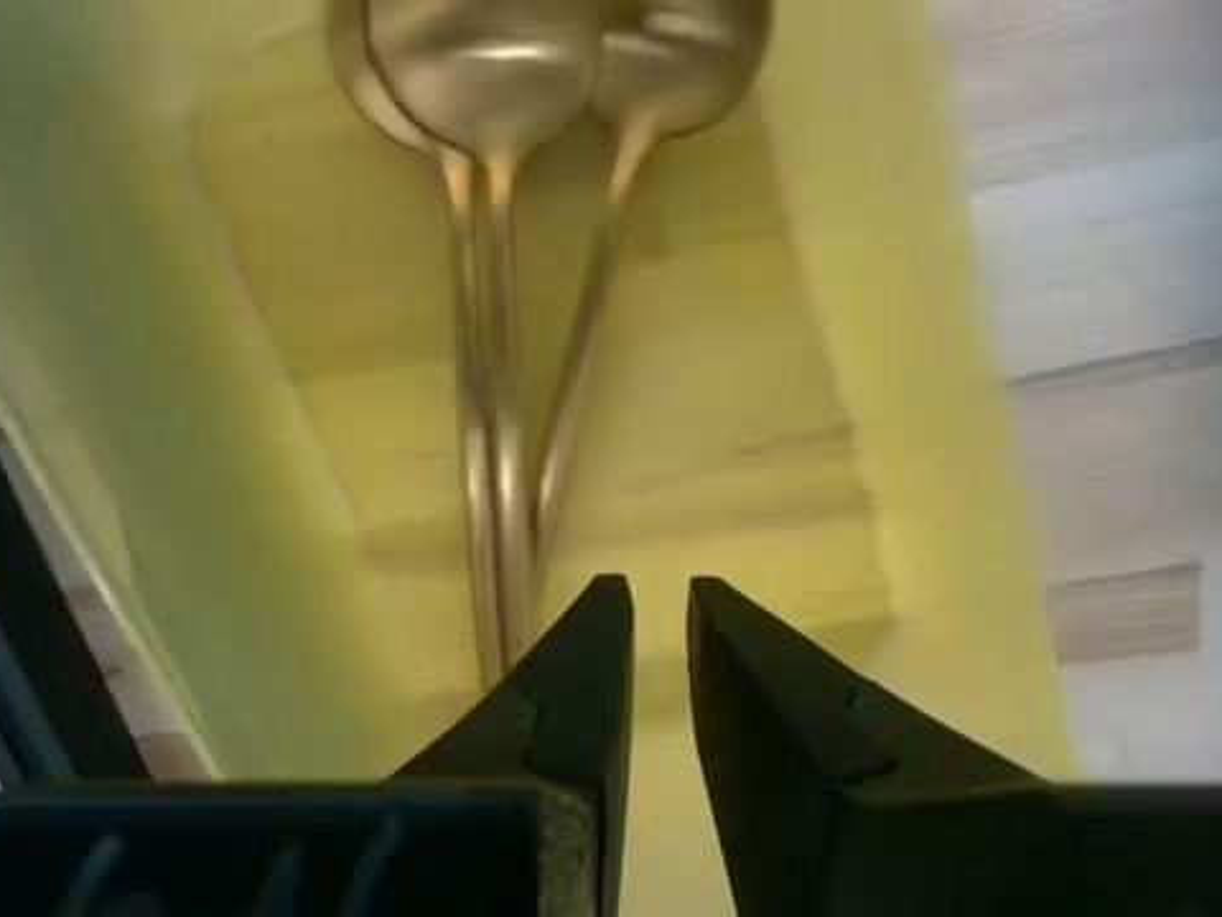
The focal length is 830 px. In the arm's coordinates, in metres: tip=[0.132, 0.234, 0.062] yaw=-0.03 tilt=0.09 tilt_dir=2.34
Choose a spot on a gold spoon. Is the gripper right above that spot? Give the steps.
Gold spoon: pixel (484, 62)
Where the gripper would land: (655, 463)
Offset right in the picture ≈ -0.029 m
Offset up in the picture ≈ 0.075 m
Picture right, in the arm's axes = (cos(yaw), sin(yaw)) = (cos(-0.03), sin(-0.03)) = (1.000, -0.030)
Picture up, in the arm's axes = (-sin(yaw), cos(yaw)) = (0.030, 1.000)
Move = offset right · picture right + offset up · picture up = -0.029 · (1.000, -0.030) + 0.075 · (0.030, 1.000) = (-0.027, 0.076) m
Goal = tip + move = (0.132, 0.234) + (-0.027, 0.076) = (0.105, 0.310) m
Distance to move = √((-0.027)² + 0.076²) = 0.081 m
Lined up (within 0.02 m)? 0.081 ≥ 0.02, so no
